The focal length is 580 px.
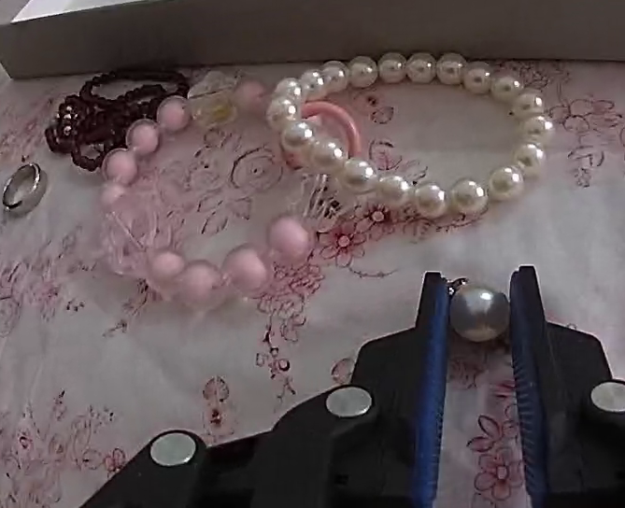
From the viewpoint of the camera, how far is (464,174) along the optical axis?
0.481 feet

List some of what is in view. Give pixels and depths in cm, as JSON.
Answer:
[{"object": "pearl earring", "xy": [479, 312], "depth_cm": 12.0}, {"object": "tray", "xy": [389, 24], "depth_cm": 16.0}]

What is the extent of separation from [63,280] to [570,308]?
15.0cm

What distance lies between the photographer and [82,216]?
189 millimetres

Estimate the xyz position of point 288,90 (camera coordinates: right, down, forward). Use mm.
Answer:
(-8, -44, 154)

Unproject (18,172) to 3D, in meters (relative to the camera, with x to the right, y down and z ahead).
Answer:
(-0.122, -0.026, 0.211)

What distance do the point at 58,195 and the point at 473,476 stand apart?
167 mm

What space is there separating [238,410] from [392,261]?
0.053m

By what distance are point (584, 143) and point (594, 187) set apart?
0.015 meters

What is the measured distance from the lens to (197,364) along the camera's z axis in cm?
14.6

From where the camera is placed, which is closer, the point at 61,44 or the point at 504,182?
the point at 504,182

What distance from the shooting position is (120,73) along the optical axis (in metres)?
0.220

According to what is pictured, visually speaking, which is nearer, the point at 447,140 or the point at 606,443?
the point at 606,443

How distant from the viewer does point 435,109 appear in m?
0.161

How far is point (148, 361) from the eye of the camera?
0.151 m

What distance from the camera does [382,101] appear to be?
17.0 centimetres

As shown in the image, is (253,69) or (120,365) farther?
(253,69)

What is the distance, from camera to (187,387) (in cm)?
14.4
